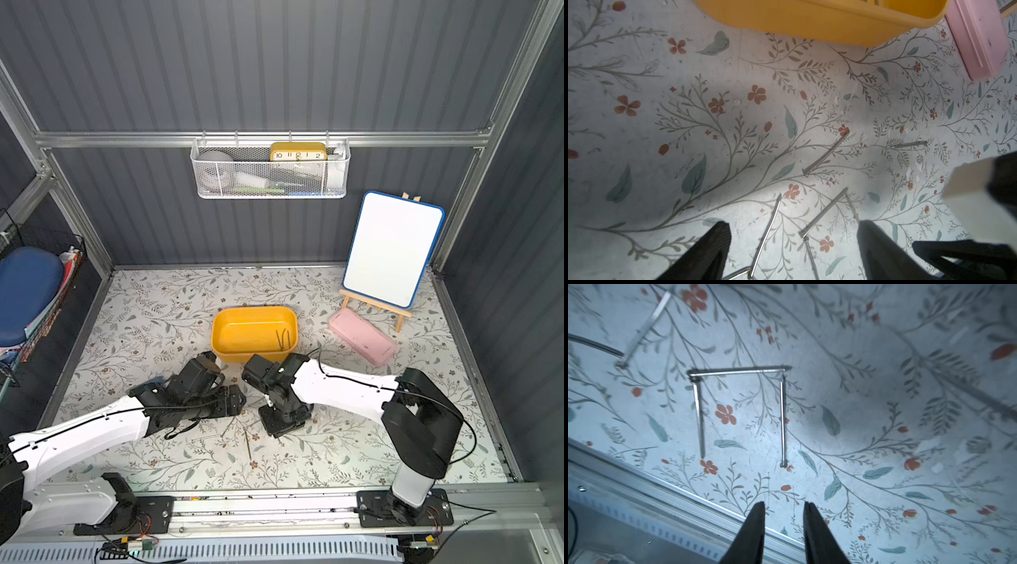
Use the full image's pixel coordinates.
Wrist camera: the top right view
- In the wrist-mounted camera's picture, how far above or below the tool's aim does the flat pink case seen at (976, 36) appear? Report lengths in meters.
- 0.113 meters up.
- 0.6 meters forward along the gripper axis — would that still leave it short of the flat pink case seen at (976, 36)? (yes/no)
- No.
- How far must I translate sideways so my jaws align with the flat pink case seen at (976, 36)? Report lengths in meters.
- 0.288 meters to the right.
